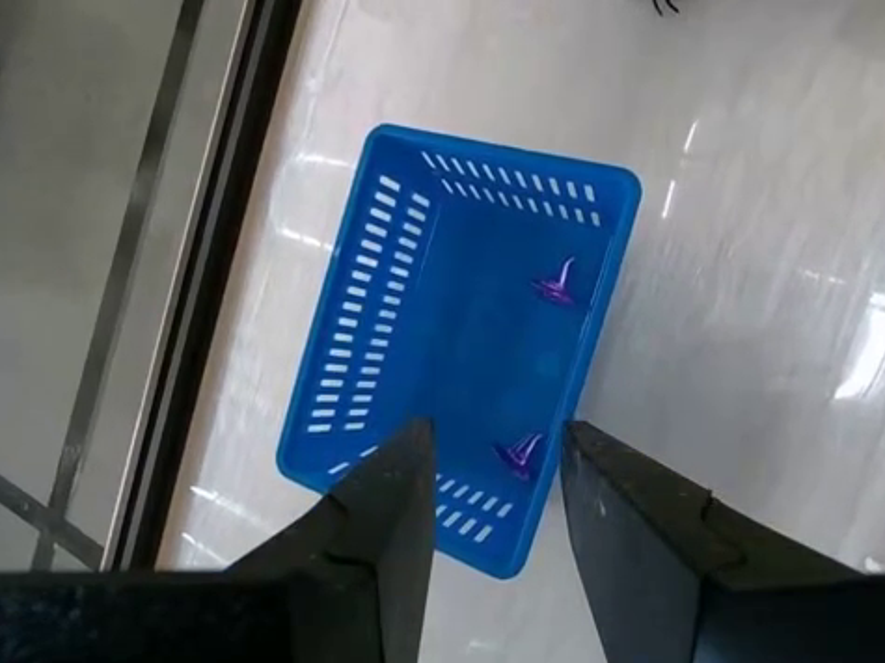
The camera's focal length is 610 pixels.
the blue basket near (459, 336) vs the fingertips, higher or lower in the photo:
higher
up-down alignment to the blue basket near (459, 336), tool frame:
4 centimeters down
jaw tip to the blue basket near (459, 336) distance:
18 centimeters
